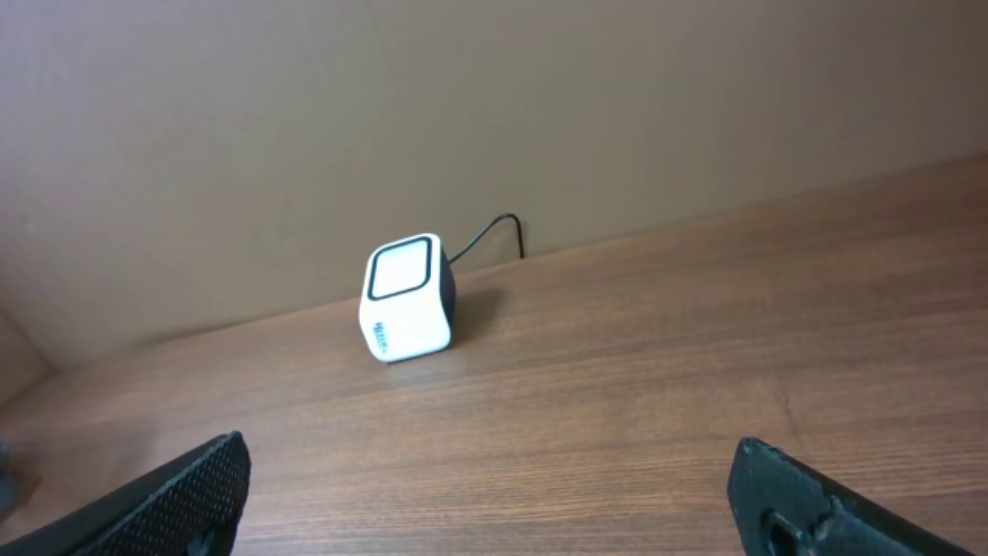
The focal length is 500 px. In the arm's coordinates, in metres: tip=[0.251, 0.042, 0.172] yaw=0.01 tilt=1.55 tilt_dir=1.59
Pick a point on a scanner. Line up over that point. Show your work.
Scanner: pixel (409, 298)
Spot straight below the gripper: below the image
Offset right in the image ~ -0.126 m
Offset up in the image ~ 0.360 m
Image right, in the arm's axes = (cos(yaw), sin(yaw)) = (cos(0.01), sin(0.01)) = (1.000, 0.010)
Image up, in the arm's axes = (-sin(yaw), cos(yaw)) = (-0.010, 1.000)
Move = offset right * image right + offset up * image up = -0.126 * (1.000, 0.010) + 0.360 * (-0.010, 1.000) = (-0.130, 0.359) m
New position = tip + move = (0.251, 0.042) + (-0.130, 0.359) = (0.121, 0.401) m
Distance to move = sqrt((-0.130)**2 + 0.359**2) = 0.382 m
Already lined up (within 0.02 m)? 0.382 >= 0.02, so no
